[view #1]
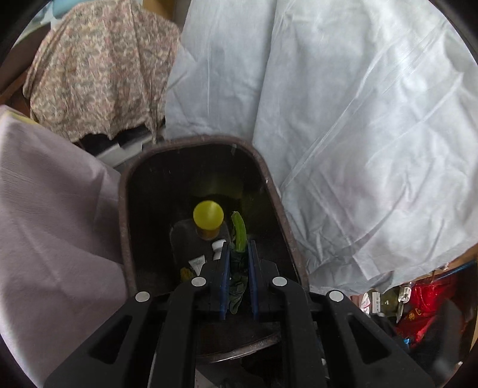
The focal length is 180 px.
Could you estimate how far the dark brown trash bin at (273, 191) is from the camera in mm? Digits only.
252
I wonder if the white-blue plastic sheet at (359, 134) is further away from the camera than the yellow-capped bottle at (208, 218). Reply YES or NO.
NO.
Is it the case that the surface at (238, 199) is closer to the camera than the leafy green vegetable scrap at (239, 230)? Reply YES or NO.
NO.
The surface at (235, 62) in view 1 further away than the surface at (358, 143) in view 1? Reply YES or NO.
YES.
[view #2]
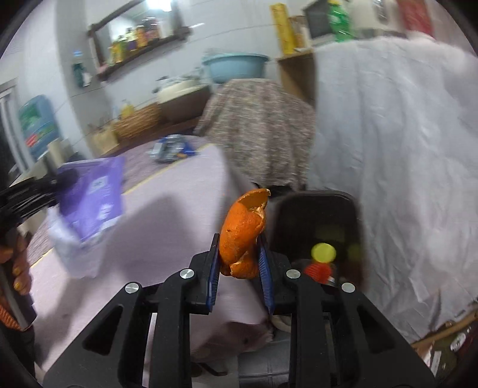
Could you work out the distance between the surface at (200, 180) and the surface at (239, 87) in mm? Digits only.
604
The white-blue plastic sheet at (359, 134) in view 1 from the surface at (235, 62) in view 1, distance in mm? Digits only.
256
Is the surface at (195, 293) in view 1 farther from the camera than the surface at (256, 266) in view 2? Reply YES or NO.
NO.
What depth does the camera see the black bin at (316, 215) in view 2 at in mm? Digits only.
476
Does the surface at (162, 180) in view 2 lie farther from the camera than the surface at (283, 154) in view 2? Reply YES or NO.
NO.
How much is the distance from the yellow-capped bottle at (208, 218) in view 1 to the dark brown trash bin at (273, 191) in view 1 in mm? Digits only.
212
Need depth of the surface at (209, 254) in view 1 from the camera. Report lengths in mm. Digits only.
464
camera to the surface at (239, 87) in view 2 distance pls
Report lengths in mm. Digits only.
709
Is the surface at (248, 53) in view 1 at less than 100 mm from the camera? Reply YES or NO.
NO.
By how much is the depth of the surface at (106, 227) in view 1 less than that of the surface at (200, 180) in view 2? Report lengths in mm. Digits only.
93
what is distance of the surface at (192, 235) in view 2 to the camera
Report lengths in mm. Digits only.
205
